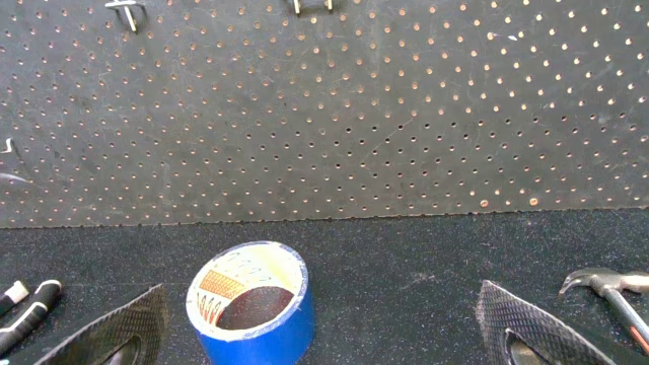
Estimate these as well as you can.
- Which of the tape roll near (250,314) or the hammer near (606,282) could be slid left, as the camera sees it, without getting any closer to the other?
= the tape roll
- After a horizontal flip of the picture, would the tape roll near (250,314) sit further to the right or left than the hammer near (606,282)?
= right
